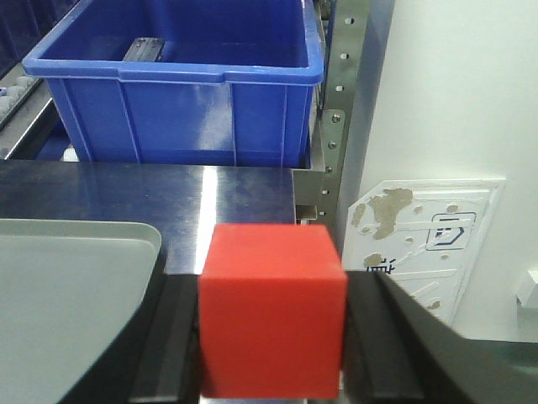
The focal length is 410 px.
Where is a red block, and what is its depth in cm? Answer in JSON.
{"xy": [273, 279], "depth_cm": 8.5}
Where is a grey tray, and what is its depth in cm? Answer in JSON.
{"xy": [76, 277], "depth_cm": 38.6}
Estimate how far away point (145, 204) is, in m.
0.485
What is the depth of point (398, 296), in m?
0.088
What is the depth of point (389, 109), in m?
0.742
